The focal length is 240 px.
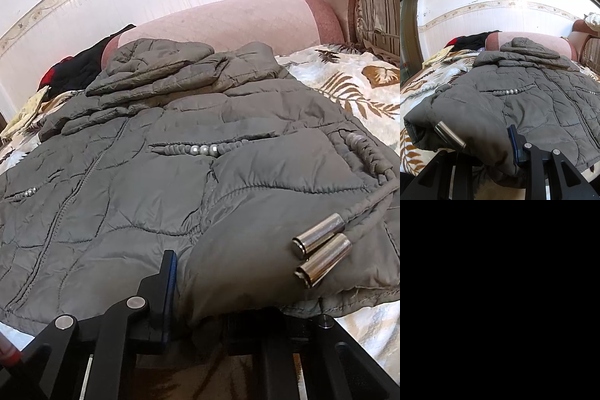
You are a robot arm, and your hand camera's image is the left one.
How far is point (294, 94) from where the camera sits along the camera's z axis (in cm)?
22.7

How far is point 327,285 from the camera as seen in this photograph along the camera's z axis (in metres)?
0.076

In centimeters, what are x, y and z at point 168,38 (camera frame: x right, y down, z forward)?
(-8.8, -47.7, 57.3)

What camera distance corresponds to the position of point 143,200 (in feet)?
0.554

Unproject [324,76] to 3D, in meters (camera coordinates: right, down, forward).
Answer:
(0.213, -0.206, 0.318)

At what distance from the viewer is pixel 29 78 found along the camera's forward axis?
89.5cm

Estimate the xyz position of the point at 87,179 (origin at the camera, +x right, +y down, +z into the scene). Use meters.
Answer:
(-0.113, -0.021, 0.218)

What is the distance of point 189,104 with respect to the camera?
0.954ft

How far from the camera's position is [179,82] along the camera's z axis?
0.310 meters

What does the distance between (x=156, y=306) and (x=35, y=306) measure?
0.398 feet

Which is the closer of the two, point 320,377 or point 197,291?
point 320,377

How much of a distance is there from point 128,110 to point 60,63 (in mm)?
832

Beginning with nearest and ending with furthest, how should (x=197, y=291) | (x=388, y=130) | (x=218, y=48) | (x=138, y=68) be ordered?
(x=197, y=291) → (x=388, y=130) → (x=138, y=68) → (x=218, y=48)

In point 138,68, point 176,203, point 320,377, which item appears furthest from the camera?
point 138,68

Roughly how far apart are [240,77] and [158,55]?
0.481ft

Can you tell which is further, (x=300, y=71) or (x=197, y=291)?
(x=300, y=71)

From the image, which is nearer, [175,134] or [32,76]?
[175,134]

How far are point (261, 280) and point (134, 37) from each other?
0.793 metres

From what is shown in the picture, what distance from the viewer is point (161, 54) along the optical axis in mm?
342

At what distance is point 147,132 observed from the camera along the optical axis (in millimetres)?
268

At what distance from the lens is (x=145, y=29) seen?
60.0 centimetres

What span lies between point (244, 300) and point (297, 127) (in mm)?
157

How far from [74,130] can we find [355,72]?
1.623ft
